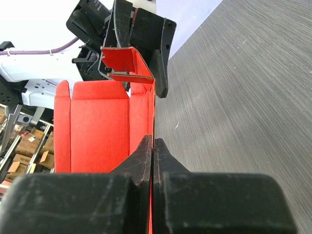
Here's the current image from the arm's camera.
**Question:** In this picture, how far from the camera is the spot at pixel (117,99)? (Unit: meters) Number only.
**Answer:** 0.222

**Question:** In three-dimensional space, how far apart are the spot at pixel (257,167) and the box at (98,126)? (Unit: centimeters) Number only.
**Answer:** 23.2

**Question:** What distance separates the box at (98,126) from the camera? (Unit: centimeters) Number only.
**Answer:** 22.6

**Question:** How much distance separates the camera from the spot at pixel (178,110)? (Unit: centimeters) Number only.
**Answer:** 51.0

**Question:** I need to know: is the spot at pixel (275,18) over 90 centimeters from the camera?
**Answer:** nope

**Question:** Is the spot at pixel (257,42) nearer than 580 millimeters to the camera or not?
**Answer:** yep

